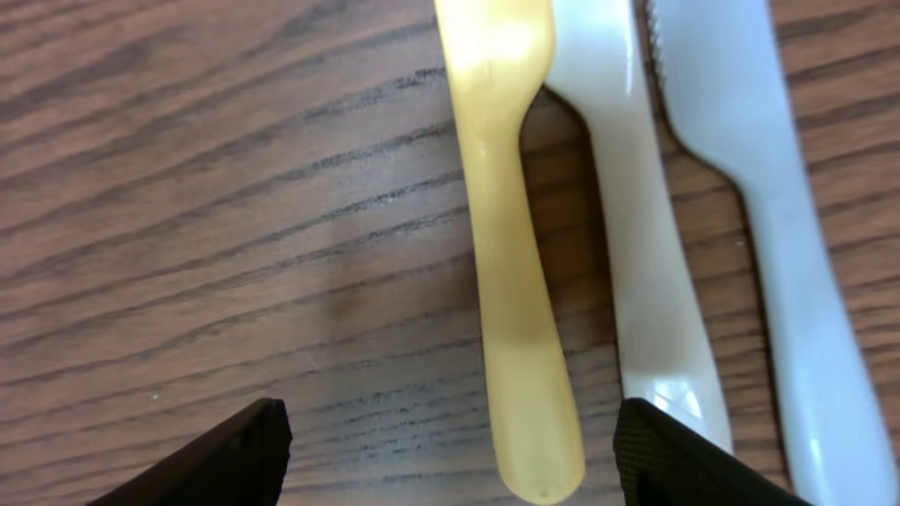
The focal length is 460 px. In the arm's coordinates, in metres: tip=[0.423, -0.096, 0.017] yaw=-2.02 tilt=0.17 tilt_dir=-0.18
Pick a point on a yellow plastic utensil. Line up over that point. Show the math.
Yellow plastic utensil: at (513, 283)
Where the gripper would land: (449, 363)
Offset right in the picture ≈ 0.015 m
Offset up in the picture ≈ 0.024 m
Picture right, in the arm's axes = (cos(yaw), sin(yaw)) = (cos(-2.02), sin(-2.02)) = (-0.434, -0.901)
Picture up, in the arm's axes = (-sin(yaw), cos(yaw)) = (0.901, -0.434)
Move = offset right · picture right + offset up · picture up = 0.015 · (-0.434, -0.901) + 0.024 · (0.901, -0.434) = (0.015, -0.024) m
Goal = tip + move = (0.423, -0.096) + (0.015, -0.024) = (0.438, -0.120) m
Distance to move = √(0.015² + (-0.024)²) = 0.028 m
Lined up before the move (within 0.02 m)? 0.028 ≥ 0.02, so no
